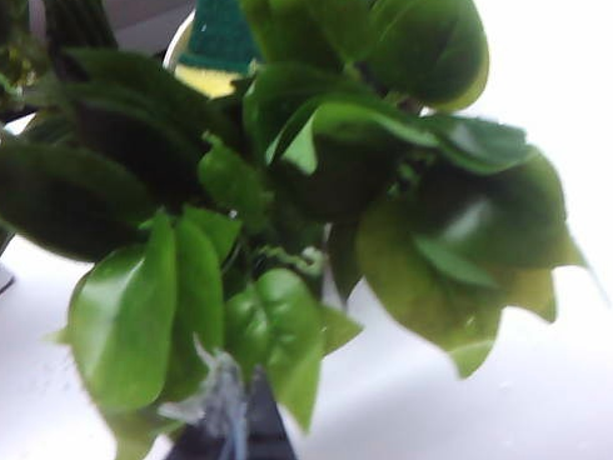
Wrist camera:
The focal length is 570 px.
Operator: How far off is the potted plant @ (338,166) from the hand's fingertips in centimeters? Number only.
Robot: 10.0
